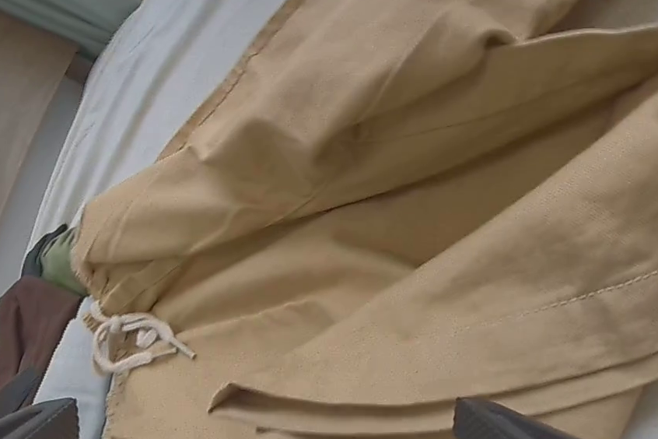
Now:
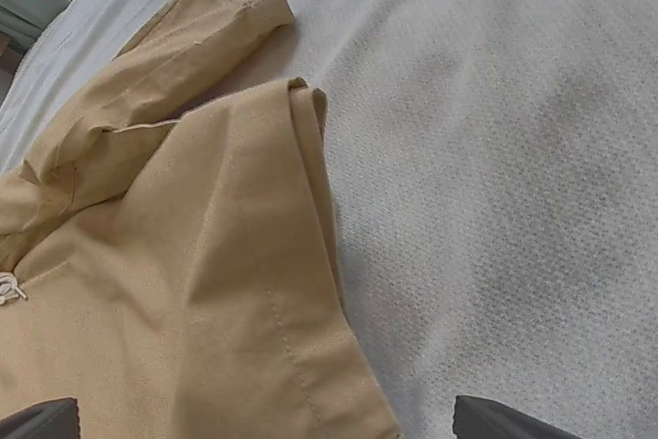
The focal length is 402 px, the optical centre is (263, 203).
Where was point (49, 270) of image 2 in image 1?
[249, 314]
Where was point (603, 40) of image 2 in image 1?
out of view
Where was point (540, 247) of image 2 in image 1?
out of view
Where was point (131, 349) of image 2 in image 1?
out of view
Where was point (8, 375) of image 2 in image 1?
out of view
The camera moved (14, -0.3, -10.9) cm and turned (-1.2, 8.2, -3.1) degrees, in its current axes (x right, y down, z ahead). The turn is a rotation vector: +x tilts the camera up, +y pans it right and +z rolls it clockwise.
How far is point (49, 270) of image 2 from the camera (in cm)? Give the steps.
In image 1: (249, 314)
Lens distortion: too large to triangulate
Estimated depth ≈ 31.1 cm
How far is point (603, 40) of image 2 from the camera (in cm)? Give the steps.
In image 1: out of view, so can't triangulate
Estimated depth ≈ 10.7 cm
